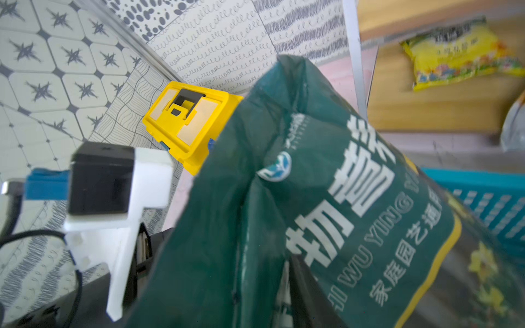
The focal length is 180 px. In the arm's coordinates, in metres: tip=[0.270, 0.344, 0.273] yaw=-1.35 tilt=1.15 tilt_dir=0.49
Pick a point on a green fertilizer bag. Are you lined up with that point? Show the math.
Green fertilizer bag: pixel (305, 186)
Where the gripper would land, going straight down: (261, 265)
Gap right in the picture ≈ 0.027 m
Gap up in the picture ≈ 0.038 m
Picture right, in the arm's axes = (cos(yaw), sin(yaw)) = (cos(-1.35), sin(-1.35)) = (0.219, -0.976)
Picture up, in the arm's axes = (-sin(yaw), cos(yaw)) = (0.976, 0.219)
Move = gap right × picture right + gap up × picture up = 0.027 × (0.219, -0.976) + 0.038 × (0.976, 0.219) = (0.043, -0.018) m
Target = tip + move = (0.270, 0.344) + (0.043, -0.018) = (0.313, 0.326) m
Distance to move = √(0.043² + (-0.018)²) = 0.047 m
Lined up (within 0.02 m)? 0.047 ≥ 0.02, so no
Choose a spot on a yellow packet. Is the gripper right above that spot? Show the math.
Yellow packet: pixel (452, 53)
Where the gripper would land, going straight down: (261, 265)
Gap right in the picture ≈ 0.231 m
Gap up in the picture ≈ 0.272 m
Picture right, in the arm's axes = (cos(yaw), sin(yaw)) = (cos(-1.35), sin(-1.35)) = (0.219, -0.976)
Picture up, in the arm's axes = (-sin(yaw), cos(yaw)) = (0.976, 0.219)
Move = gap right × picture right + gap up × picture up = 0.231 × (0.219, -0.976) + 0.272 × (0.976, 0.219) = (0.316, -0.166) m
Target = tip + move = (0.270, 0.344) + (0.316, -0.166) = (0.586, 0.178) m
Distance to move = √(0.316² + (-0.166)²) = 0.357 m
Lined up (within 0.02 m)? 0.357 ≥ 0.02, so no
